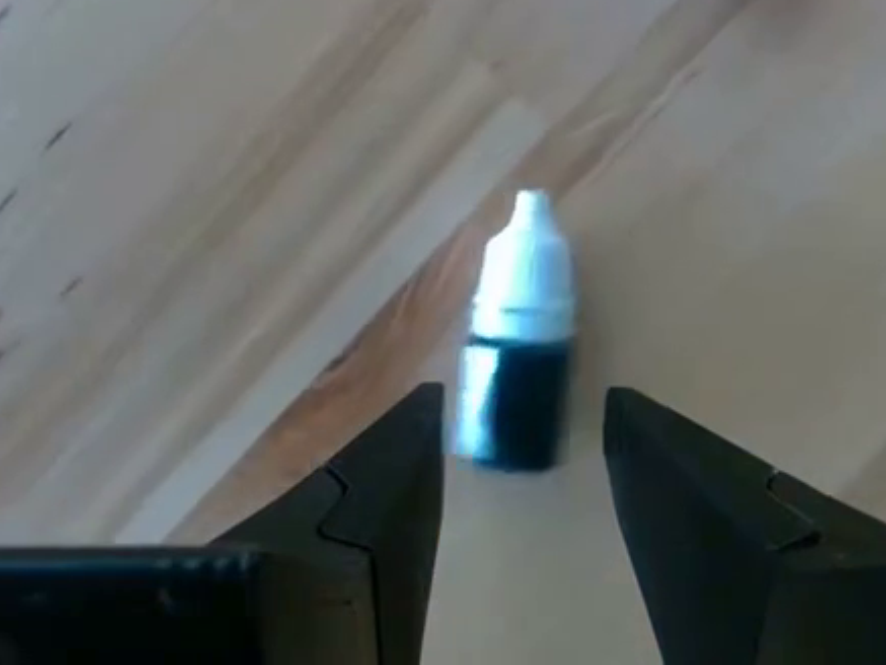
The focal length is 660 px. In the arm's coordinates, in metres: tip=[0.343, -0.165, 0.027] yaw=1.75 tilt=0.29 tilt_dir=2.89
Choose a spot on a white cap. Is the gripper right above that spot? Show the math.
White cap: pixel (526, 276)
Spot straight below the gripper: (530, 412)
Gap right in the picture ≈ -0.001 m
Gap up in the picture ≈ 0.024 m
Picture right, in the arm's axes = (cos(yaw), sin(yaw)) = (cos(1.75), sin(1.75)) = (-0.178, 0.984)
Picture up, in the arm's axes = (-sin(yaw), cos(yaw)) = (-0.984, -0.178)
Move = gap right × picture right + gap up × picture up = -0.001 × (-0.178, 0.984) + 0.024 × (-0.984, -0.178) = (-0.023, -0.005) m
Goal = tip + move = (0.343, -0.165) + (-0.023, -0.005) = (0.320, -0.170) m
Length of the move = √((-0.023)² + (-0.005)²) = 0.024 m
Lined up (within 0.02 m)? 0.024 ≥ 0.02, so no
